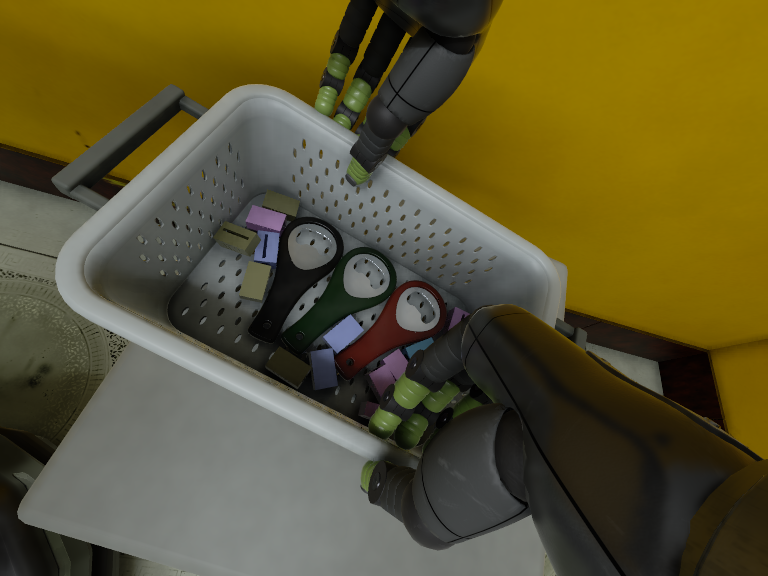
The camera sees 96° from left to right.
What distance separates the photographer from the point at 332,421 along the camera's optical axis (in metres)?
0.164

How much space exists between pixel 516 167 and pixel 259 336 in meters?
0.408

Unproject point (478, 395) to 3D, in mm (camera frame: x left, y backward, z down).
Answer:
(-48, -179, 55)

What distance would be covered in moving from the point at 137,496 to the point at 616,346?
1.079 m

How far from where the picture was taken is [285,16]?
0.354m

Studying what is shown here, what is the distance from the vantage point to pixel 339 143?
0.757ft

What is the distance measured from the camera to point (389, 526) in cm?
26.3

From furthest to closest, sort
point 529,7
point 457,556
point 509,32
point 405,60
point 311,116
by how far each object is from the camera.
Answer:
1. point 509,32
2. point 529,7
3. point 457,556
4. point 311,116
5. point 405,60

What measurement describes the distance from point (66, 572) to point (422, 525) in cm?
53.0

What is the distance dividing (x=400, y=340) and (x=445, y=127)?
0.302m

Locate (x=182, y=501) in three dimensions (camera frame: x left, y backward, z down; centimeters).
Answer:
(13.6, -23.6, 14.4)

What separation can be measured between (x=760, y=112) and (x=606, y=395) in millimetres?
486

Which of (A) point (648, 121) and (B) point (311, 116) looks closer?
(B) point (311, 116)

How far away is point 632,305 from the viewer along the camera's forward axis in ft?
2.488

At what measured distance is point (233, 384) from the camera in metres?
0.156

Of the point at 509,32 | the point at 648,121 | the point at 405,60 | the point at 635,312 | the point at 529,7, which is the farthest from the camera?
the point at 635,312

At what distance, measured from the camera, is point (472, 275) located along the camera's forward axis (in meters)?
0.281

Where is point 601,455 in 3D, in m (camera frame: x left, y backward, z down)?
(-0.041, -0.066, 0.032)

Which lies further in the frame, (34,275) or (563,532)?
(34,275)

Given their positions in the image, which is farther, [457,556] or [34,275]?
[34,275]

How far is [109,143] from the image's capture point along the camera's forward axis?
17.4cm

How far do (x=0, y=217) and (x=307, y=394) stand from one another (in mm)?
874

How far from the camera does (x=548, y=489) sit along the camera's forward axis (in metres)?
0.070
